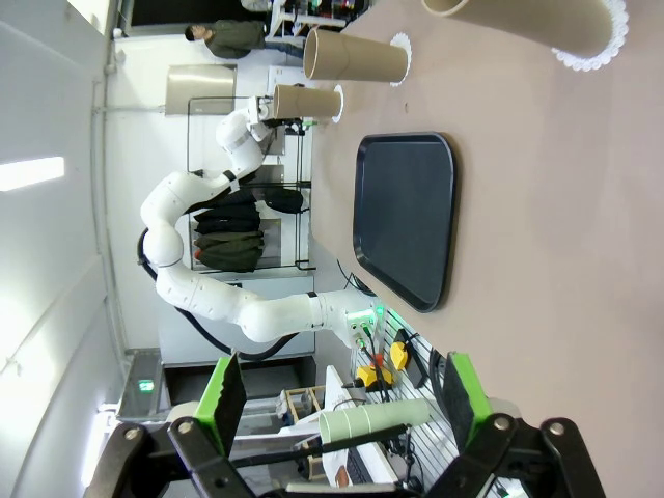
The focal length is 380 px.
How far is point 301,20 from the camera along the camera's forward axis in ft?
8.566

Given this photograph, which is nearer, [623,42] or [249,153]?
[623,42]

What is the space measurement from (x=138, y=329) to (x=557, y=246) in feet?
16.053

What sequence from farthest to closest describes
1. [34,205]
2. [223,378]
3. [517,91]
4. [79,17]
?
[79,17] → [34,205] → [517,91] → [223,378]

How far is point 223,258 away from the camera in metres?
4.066

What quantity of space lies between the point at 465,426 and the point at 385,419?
747mm

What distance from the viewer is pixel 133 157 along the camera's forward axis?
3.765 m

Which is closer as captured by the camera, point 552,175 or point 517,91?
point 552,175

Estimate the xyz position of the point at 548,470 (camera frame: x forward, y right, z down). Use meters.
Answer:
(0.084, 0.061, 0.059)

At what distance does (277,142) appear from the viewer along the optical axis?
4.234 m

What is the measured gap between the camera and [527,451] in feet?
0.282

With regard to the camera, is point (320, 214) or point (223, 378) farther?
point (320, 214)

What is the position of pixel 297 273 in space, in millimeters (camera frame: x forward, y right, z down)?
(4549, -448, 119)

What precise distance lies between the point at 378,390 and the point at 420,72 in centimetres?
80.9

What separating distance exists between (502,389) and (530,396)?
0.152 feet

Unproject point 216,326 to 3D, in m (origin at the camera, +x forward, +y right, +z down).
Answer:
(4.263, -1.393, 0.741)

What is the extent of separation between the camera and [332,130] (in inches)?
37.30

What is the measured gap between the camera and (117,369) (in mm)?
3848

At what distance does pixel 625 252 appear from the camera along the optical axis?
0.242 metres

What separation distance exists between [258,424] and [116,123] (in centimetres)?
364.5

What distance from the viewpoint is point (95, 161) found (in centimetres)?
337.1

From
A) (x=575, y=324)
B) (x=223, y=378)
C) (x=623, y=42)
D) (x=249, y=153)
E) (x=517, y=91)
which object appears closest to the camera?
(x=223, y=378)

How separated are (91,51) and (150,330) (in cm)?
340.4
